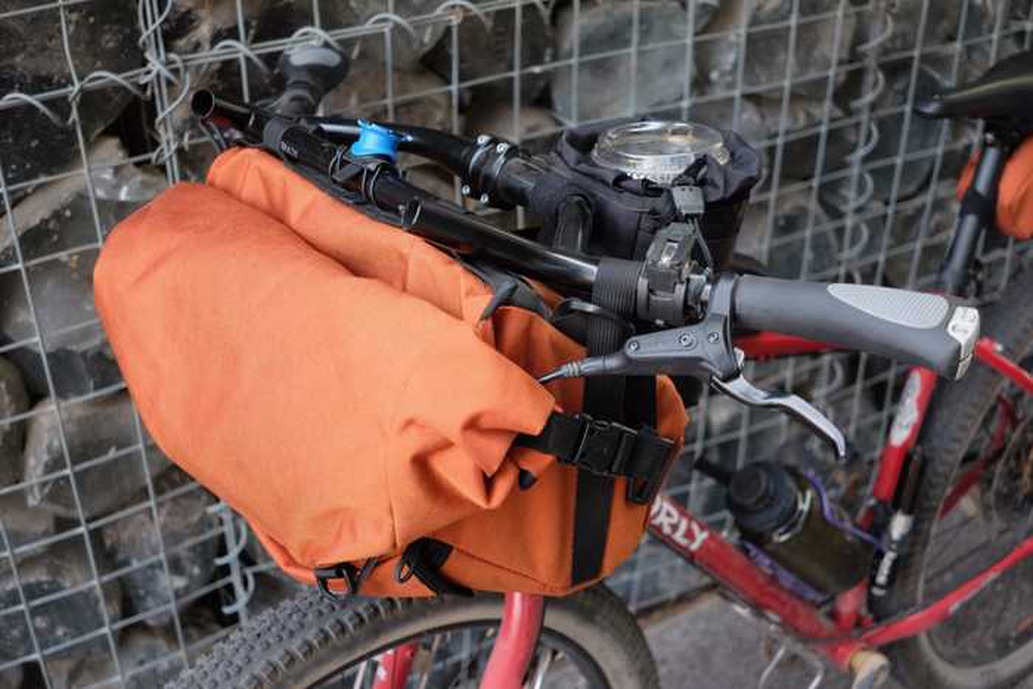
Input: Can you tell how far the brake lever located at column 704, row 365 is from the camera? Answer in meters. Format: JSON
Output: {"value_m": 0.984}
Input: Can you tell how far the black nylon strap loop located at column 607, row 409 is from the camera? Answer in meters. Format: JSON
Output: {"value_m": 1.070}
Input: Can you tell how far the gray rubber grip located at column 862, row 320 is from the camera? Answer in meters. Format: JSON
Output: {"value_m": 0.970}
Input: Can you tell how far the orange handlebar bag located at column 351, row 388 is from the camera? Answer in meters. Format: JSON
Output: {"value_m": 1.021}
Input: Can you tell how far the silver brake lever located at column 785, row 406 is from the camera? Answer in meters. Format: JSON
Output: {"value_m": 0.969}
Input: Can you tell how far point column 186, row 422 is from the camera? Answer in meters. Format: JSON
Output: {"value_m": 1.103}
